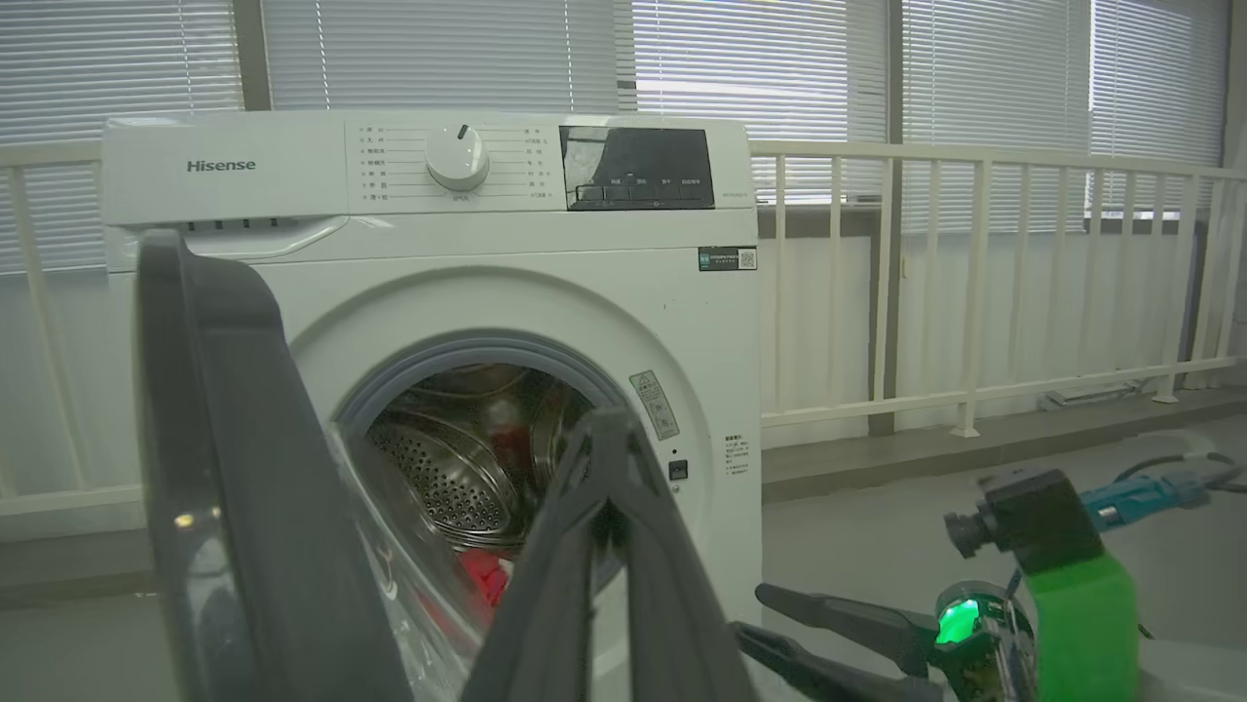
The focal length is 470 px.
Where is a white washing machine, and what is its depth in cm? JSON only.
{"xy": [509, 254], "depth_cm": 45.1}
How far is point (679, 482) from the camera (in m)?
0.545
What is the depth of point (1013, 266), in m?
1.734
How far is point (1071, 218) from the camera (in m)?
1.788
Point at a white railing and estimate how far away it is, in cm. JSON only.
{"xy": [799, 415], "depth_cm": 167.7}
